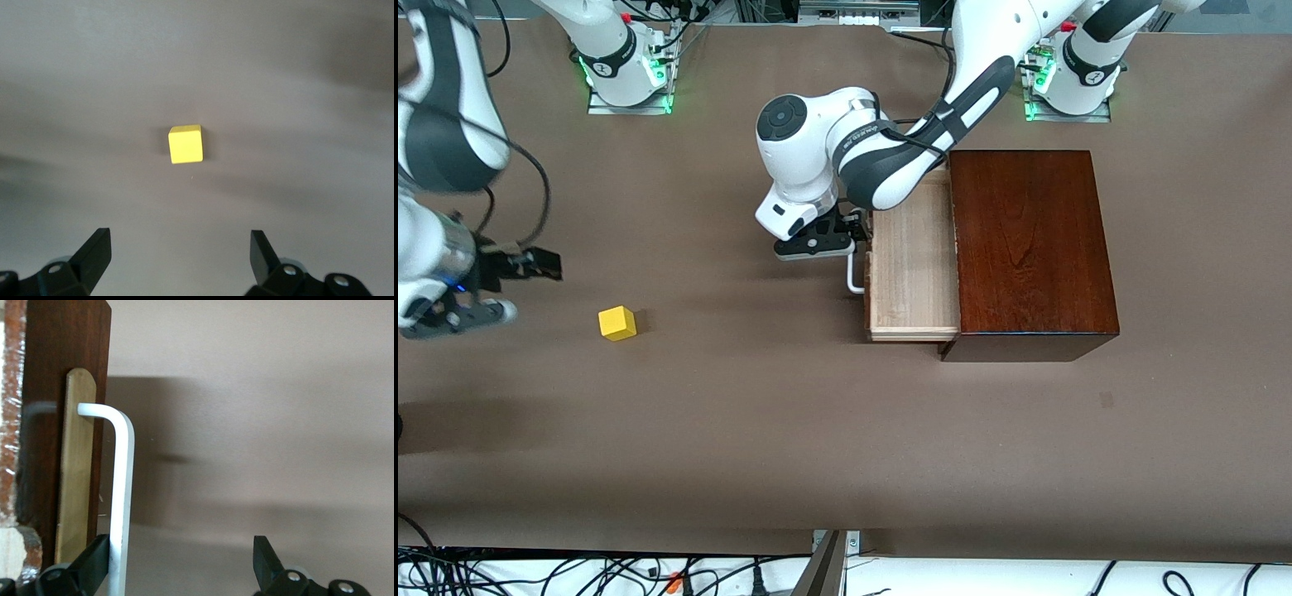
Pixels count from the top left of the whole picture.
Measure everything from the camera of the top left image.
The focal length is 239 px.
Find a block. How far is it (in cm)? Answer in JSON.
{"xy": [185, 144], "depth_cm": 36.9}
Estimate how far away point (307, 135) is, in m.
0.406
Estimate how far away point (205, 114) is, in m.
0.404
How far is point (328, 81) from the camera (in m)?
0.379
